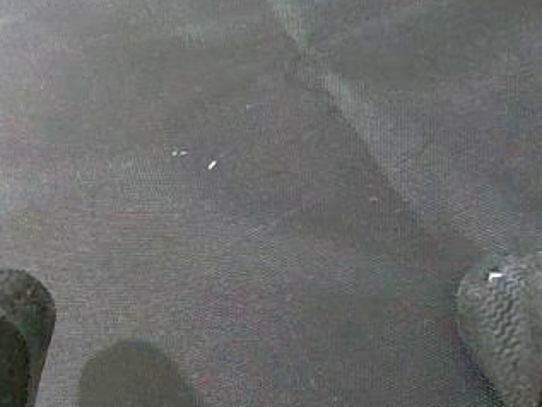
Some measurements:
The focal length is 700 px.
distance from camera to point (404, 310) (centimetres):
11.7
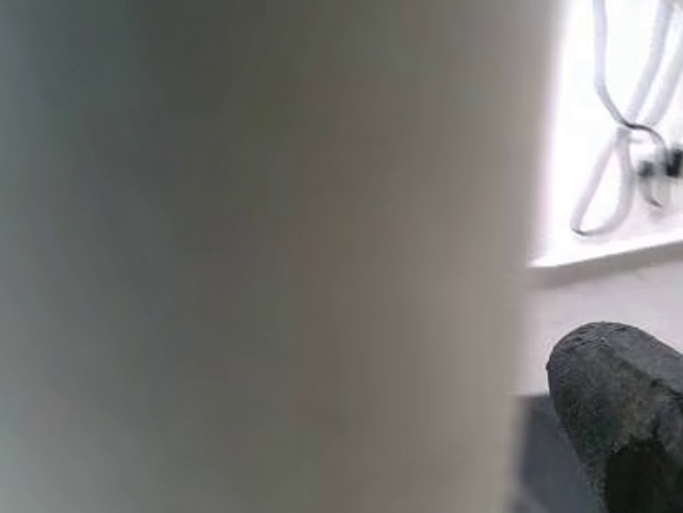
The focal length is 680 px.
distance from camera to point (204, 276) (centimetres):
3.8
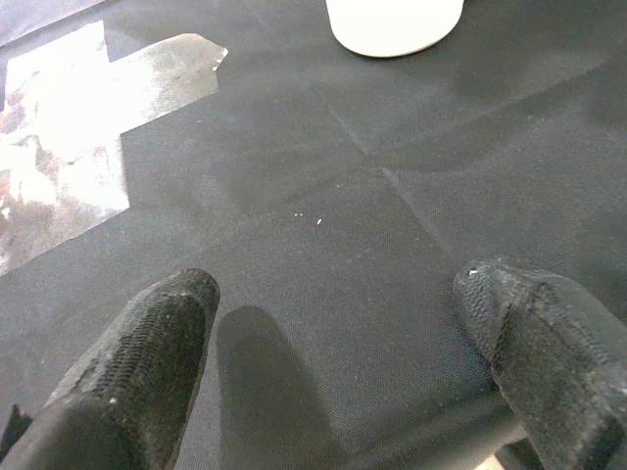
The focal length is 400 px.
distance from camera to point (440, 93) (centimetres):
15.3
